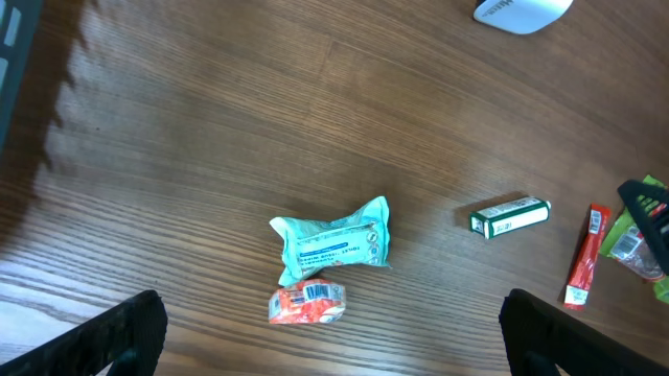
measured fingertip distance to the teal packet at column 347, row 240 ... 242 millimetres
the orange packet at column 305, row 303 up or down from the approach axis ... down
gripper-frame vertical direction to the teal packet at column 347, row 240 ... down
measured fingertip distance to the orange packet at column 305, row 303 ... 247 millimetres
